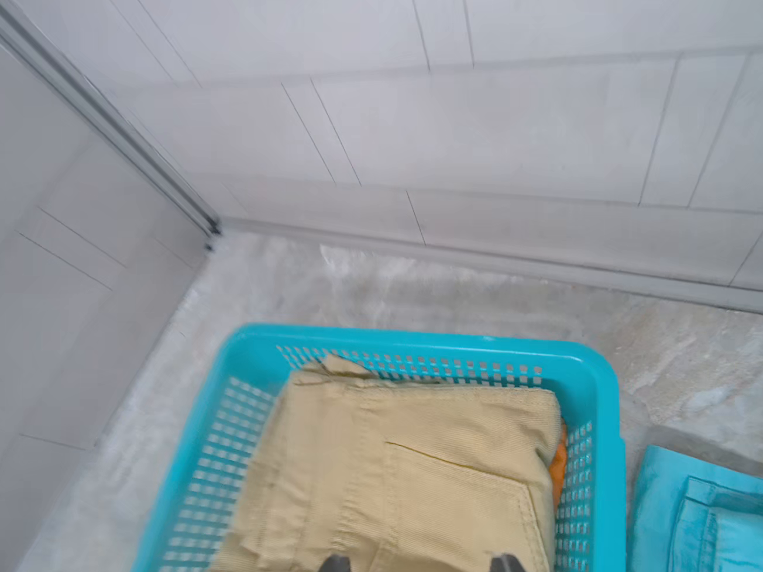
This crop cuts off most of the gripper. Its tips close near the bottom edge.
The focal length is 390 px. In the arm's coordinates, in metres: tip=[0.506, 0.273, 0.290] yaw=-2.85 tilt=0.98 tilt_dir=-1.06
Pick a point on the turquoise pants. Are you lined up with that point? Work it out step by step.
Turquoise pants: at (756, 571)
Where the gripper would land if it went straight down: (523, 559)
Offset right in the picture ~ 0.151 m
Offset up in the picture ~ -0.004 m
Picture right, in the arm's axes = (cos(yaw), sin(yaw)) = (cos(-2.85), sin(-2.85)) = (-0.958, -0.287)
Picture up, in the arm's axes = (-sin(yaw), cos(yaw)) = (0.287, -0.958)
Move = offset right * picture right + offset up * picture up = 0.151 * (-0.958, -0.287) + (-0.004) * (0.287, -0.958) = (-0.146, -0.040) m
Target = tip + move = (0.506, 0.273) + (-0.146, -0.040) = (0.360, 0.233) m
Distance to move = sqrt((-0.146)**2 + (-0.040)**2) = 0.151 m
Lined up (within 0.02 m)? 0.151 >= 0.02, so no
